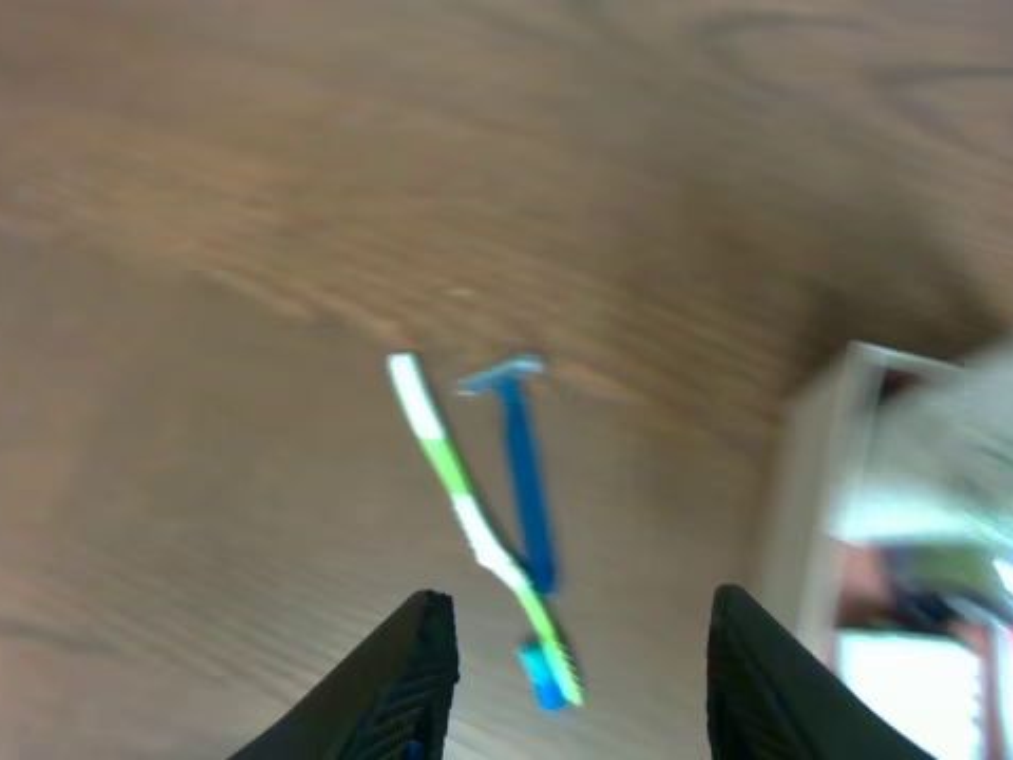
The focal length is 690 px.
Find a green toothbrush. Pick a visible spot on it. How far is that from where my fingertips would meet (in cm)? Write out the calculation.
Where the fingertips would meet: at (557, 624), depth ≈ 9.5 cm
Green toothbrush: at (497, 558), depth ≈ 32.2 cm
Ahead = object depth − fingertip depth = 32.2 − 9.5 = 22.7 cm
Right of the fingertips ≈ -3.1 cm
Down from the fingertips ≈ 4.9 cm
Total distance = √(ahead² + right² + down²) = √(22.7² + (-3.1)² + 4.9²) = 23.4 cm
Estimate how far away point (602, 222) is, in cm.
38.2
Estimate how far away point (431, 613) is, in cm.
8.7
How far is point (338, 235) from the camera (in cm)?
38.0
